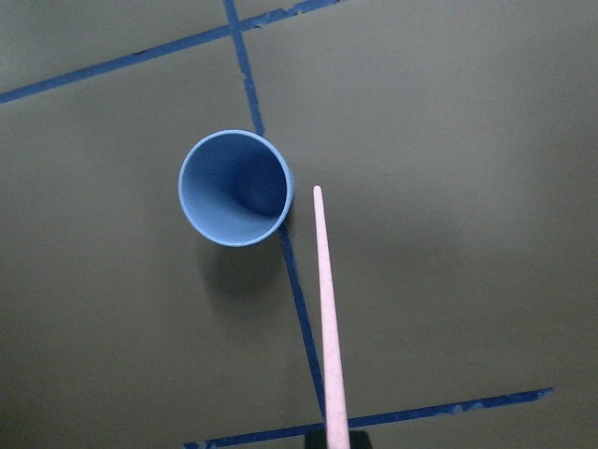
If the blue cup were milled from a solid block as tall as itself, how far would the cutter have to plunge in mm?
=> roughly 106 millimetres
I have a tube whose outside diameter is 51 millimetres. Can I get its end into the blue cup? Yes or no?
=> yes
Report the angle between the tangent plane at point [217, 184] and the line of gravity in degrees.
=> roughly 8°
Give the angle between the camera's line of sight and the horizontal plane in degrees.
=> roughly 80°
